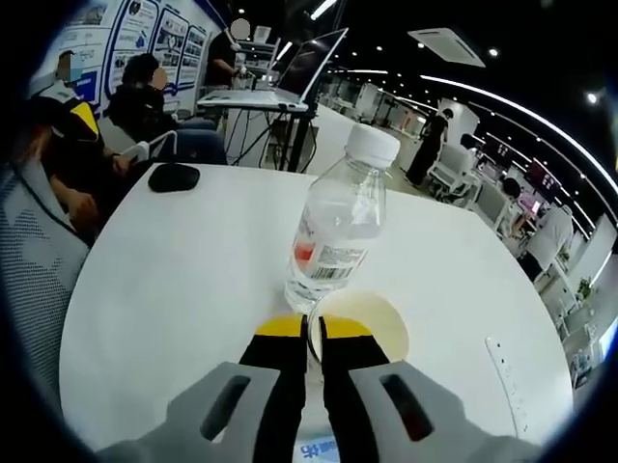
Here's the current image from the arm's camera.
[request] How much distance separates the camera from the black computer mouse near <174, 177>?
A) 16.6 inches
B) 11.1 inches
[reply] B) 11.1 inches
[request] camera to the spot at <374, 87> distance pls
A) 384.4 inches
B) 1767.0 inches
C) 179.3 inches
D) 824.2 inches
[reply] C) 179.3 inches
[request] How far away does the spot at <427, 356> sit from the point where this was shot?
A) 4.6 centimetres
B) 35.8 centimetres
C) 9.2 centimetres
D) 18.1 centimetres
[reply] D) 18.1 centimetres
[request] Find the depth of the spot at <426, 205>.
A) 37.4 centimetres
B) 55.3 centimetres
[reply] B) 55.3 centimetres
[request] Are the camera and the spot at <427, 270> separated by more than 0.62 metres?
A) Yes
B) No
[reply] B) No
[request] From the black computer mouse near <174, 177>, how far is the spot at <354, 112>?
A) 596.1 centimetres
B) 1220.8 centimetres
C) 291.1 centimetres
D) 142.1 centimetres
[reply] A) 596.1 centimetres
